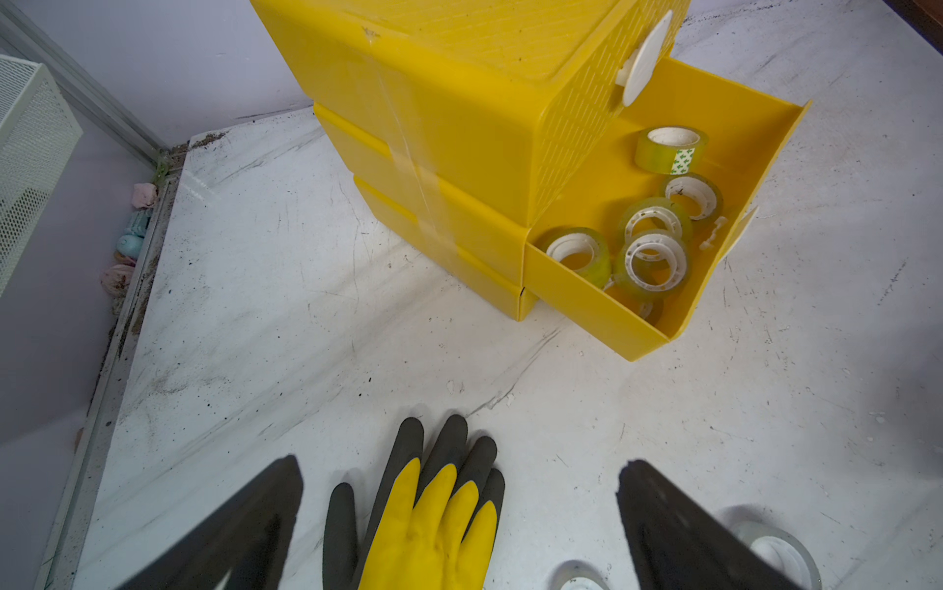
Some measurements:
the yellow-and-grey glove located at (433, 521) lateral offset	left 0.9 inches
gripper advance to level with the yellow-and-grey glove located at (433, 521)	3.4 inches
